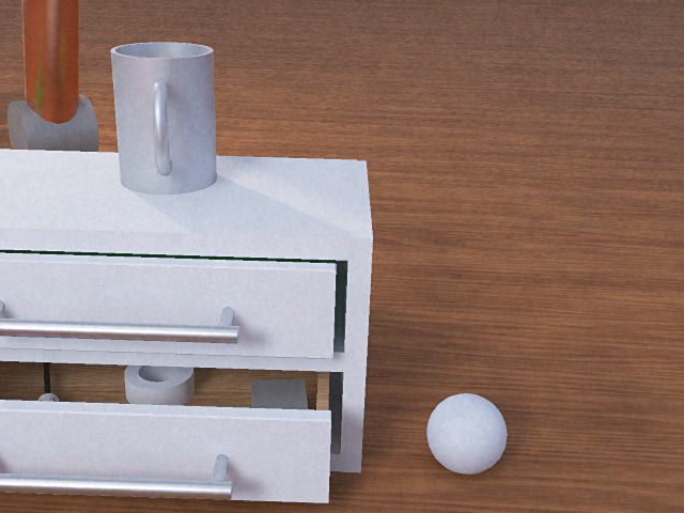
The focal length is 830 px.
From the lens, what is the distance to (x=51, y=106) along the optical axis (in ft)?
3.214

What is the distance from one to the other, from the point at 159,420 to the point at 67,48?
1.933 feet

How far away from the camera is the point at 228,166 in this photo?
2.168 ft

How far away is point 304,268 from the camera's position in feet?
1.712

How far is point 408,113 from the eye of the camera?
163.8 centimetres

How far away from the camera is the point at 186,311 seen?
0.533m

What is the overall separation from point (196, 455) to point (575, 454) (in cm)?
28.8

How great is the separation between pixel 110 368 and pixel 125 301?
17.2cm

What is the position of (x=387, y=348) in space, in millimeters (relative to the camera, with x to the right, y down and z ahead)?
(42, 85, 764)

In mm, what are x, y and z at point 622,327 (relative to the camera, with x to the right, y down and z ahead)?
(276, 70, 820)

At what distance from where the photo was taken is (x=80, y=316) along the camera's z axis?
534 mm

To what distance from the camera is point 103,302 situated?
530 mm

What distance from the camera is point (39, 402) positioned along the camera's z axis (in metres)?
0.520

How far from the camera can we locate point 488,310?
845mm

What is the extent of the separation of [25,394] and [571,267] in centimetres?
60.6

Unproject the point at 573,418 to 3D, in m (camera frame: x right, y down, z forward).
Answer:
(0.186, 0.131, 0.670)

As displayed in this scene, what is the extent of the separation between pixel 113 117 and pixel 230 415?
114.4 cm

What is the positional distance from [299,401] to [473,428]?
0.122m
